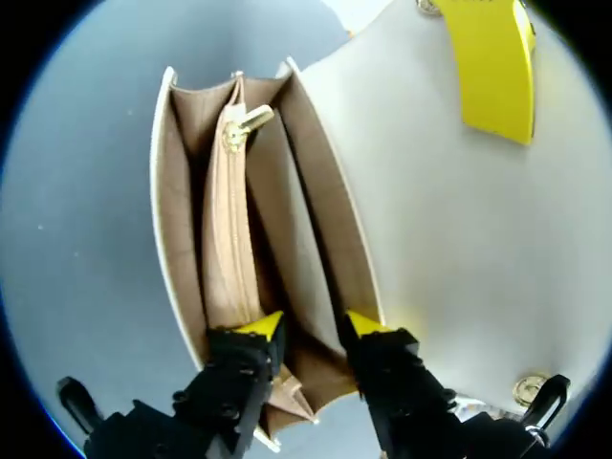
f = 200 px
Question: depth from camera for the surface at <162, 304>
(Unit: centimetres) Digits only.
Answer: 12.7

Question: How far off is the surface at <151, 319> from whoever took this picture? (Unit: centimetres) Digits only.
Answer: 11.8

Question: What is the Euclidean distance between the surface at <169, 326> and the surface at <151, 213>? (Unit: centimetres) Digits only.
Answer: 9.7

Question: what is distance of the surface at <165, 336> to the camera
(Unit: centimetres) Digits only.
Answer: 12.5

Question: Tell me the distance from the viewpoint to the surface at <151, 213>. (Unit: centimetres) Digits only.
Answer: 12.6

